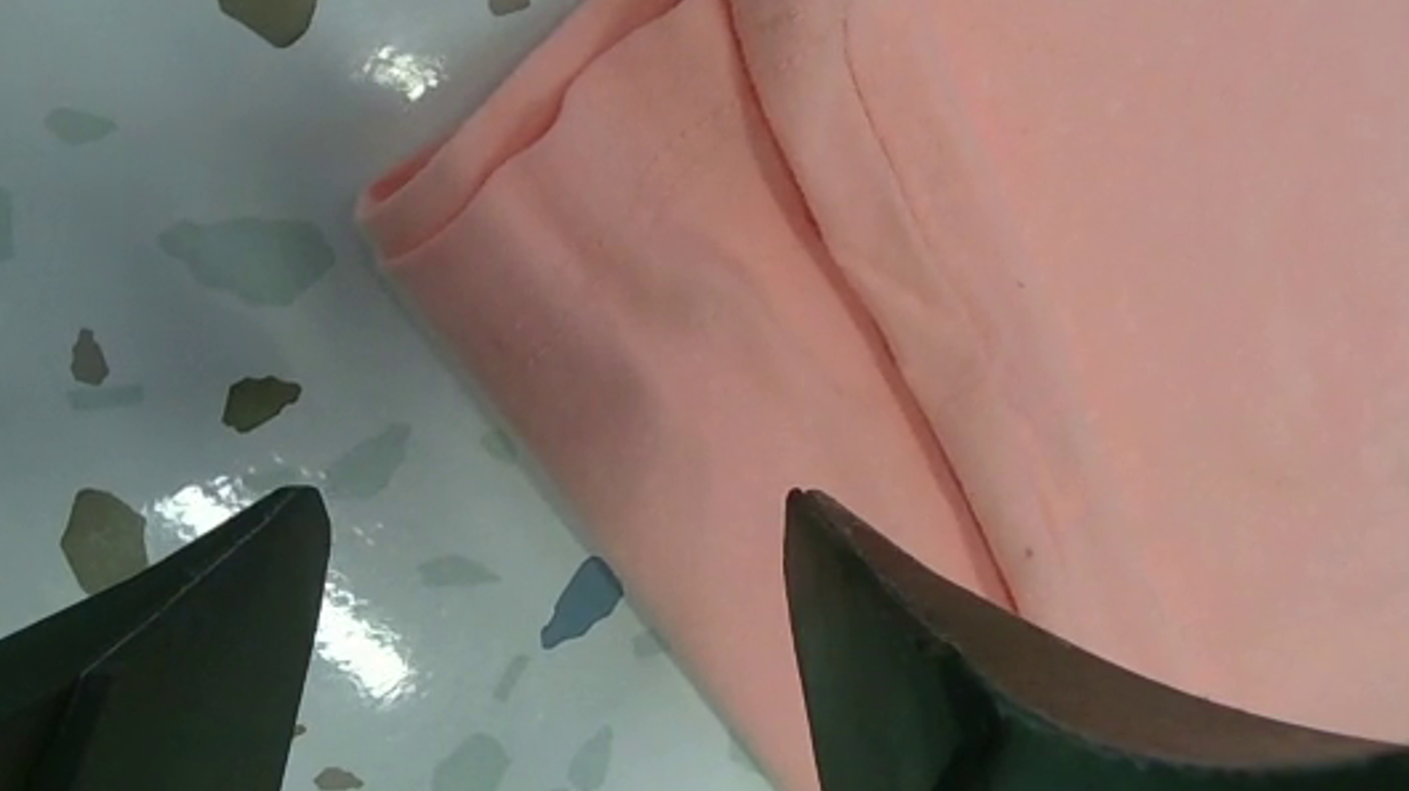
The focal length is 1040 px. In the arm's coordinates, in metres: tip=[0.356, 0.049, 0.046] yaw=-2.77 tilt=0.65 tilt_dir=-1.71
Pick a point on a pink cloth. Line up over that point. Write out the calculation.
Pink cloth: pixel (978, 185)
Going straight down, the gripper lands at: (485, 422)
Offset right in the picture: about 0.100 m
Offset up in the picture: about 0.037 m
Picture right, in the arm's axes = (cos(yaw), sin(yaw)) = (cos(-2.77), sin(-2.77)) = (-0.932, -0.363)
Picture up, in the arm's axes = (-sin(yaw), cos(yaw)) = (0.363, -0.932)
Move = offset right * picture right + offset up * picture up = 0.100 * (-0.932, -0.363) + 0.037 * (0.363, -0.932) = (-0.080, -0.071) m
Target = tip + move = (0.356, 0.049) + (-0.080, -0.071) = (0.276, -0.022) m
Distance to move = sqrt((-0.080)^2 + (-0.071)^2) = 0.107 m
Lined up before the move (within 0.02 m)? 0.107 >= 0.02, so no
